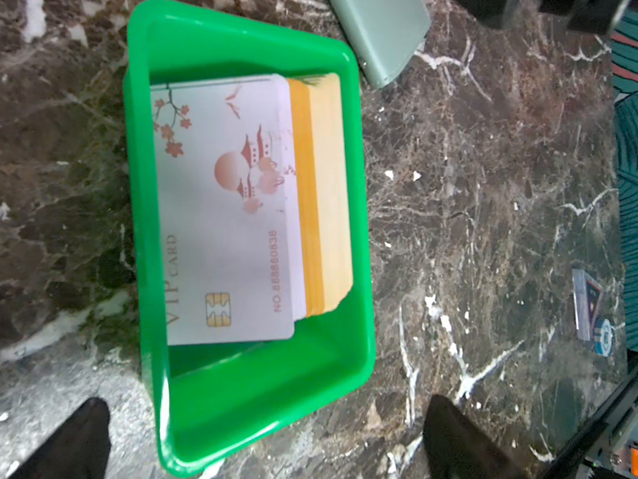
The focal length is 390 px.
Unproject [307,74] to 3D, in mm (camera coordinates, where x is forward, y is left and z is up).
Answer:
(160, 6, 66)

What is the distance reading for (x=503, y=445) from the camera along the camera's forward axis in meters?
0.36

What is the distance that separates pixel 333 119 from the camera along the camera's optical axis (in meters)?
0.16

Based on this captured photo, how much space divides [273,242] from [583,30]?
0.12 m

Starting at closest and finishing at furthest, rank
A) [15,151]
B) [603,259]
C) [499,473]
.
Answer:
[499,473]
[15,151]
[603,259]

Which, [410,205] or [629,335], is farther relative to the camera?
[629,335]

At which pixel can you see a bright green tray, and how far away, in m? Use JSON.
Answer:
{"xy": [234, 39], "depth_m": 0.124}

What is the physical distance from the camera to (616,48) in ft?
2.07

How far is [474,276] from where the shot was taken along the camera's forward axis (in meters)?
0.32

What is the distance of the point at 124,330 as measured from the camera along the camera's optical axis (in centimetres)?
14.0

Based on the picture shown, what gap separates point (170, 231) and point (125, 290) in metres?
0.03

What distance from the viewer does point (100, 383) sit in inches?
5.33

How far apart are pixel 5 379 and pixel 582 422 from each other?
553 mm

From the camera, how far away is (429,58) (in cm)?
27.3

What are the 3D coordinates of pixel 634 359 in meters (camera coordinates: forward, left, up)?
(0.660, -0.448, -0.156)

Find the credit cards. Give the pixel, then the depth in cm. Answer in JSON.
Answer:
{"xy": [229, 208], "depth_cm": 13.5}

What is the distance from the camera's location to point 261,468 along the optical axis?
189mm

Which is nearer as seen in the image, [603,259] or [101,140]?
[101,140]

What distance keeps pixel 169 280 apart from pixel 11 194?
0.06m
